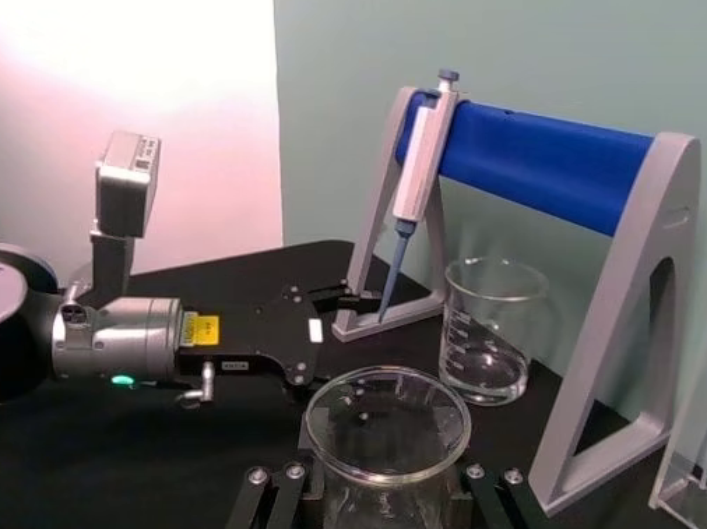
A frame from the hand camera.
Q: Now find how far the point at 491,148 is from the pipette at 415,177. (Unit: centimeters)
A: approximately 7.3 cm
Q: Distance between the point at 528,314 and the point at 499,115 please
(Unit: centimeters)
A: approximately 17.5 cm
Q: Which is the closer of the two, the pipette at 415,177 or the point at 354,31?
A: the pipette at 415,177
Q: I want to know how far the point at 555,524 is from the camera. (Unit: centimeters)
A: approximately 39.5 cm
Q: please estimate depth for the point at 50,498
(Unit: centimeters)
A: approximately 40.8 cm
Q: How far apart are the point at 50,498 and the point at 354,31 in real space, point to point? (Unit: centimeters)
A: approximately 67.4 cm
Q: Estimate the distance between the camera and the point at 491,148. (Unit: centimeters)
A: approximately 45.9 cm
